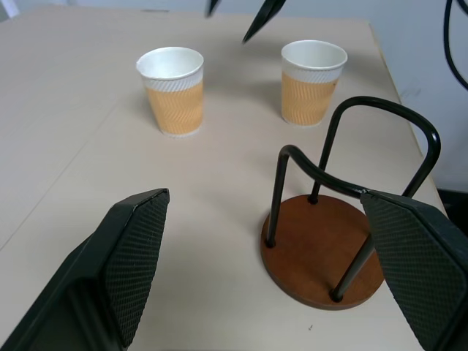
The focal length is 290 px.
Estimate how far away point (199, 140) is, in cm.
34.3
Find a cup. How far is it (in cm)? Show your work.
Position in the image: (179, 115)
Edges: (168, 135), (170, 47)
Span in the image = √((170 - 168)² + (135 - 47)²) = 88 px
Real span ≈ 9.9 cm
Depth = focal length · real span / span in the image = 290 · 9.9 / 88 = 32.6 cm
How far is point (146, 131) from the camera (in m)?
0.36
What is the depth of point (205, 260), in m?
0.24
